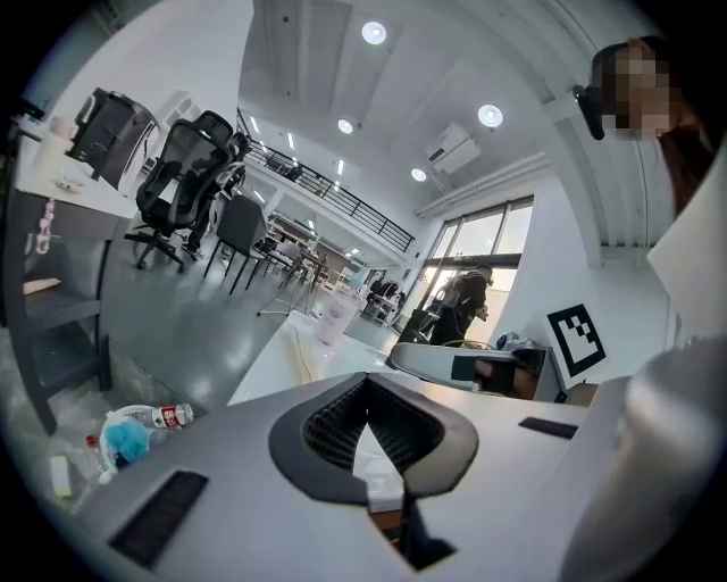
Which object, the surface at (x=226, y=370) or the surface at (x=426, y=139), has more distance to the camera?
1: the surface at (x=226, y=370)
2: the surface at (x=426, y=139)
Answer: 2
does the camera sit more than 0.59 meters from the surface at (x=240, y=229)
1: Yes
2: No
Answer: 1
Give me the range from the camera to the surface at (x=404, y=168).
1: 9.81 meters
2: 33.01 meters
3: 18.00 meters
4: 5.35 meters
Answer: 4
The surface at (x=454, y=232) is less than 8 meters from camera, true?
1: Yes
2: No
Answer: 1
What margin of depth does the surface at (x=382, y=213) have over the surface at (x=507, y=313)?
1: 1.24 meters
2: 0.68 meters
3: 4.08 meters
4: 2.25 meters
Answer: 3
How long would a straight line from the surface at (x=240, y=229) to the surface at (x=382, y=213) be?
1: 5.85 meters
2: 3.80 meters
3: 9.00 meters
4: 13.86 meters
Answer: 1
